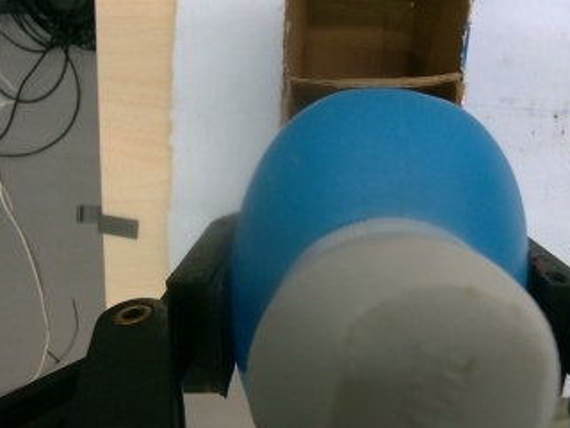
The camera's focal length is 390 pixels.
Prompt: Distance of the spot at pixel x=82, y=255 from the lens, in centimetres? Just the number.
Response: 127.6

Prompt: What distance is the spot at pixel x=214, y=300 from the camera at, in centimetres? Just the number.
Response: 7.6

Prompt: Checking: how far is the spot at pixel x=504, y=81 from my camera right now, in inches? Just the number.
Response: 13.7

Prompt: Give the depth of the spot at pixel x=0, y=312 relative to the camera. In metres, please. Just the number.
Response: 1.351

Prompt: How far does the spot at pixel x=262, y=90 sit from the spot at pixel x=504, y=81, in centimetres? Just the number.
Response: 23.4

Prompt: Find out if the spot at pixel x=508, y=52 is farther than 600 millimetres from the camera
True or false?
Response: false

